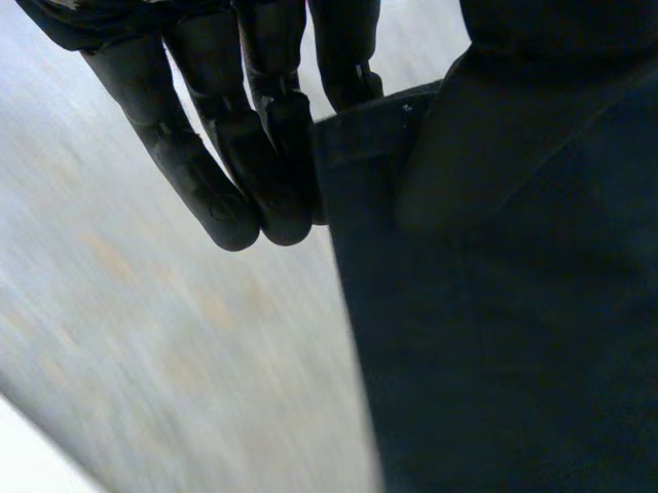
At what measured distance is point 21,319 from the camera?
2.257 ft

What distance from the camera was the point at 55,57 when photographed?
70.5cm

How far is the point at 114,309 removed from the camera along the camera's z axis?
0.701 m

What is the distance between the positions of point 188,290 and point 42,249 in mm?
260

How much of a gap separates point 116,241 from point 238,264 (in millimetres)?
216

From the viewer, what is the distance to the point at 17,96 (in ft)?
2.288

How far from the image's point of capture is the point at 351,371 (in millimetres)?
730

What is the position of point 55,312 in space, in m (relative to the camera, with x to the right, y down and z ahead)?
(-0.477, 0.109, 0.693)

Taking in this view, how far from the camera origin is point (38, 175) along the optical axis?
0.697 m

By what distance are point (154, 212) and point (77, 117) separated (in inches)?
8.47

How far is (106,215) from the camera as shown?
0.705 metres

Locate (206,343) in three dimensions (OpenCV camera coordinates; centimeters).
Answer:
(-21.8, 16.5, 71.0)

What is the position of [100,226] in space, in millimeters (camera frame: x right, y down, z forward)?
(-403, -41, 704)

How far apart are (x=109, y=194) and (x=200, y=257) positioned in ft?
0.640

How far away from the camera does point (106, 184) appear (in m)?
0.706

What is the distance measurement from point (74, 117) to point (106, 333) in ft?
1.261

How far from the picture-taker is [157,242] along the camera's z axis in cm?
70.8

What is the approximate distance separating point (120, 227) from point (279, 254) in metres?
0.282
